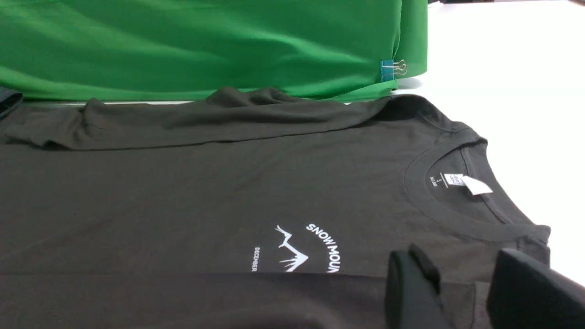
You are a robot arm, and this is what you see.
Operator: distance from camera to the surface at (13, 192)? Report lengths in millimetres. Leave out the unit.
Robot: 466
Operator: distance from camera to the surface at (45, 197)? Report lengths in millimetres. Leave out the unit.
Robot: 457
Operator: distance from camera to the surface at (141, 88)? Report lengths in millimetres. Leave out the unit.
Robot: 680
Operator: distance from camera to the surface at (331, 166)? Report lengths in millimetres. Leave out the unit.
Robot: 490
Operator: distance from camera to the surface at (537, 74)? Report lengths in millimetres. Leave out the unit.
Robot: 718
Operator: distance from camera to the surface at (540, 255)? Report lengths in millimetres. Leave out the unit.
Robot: 347
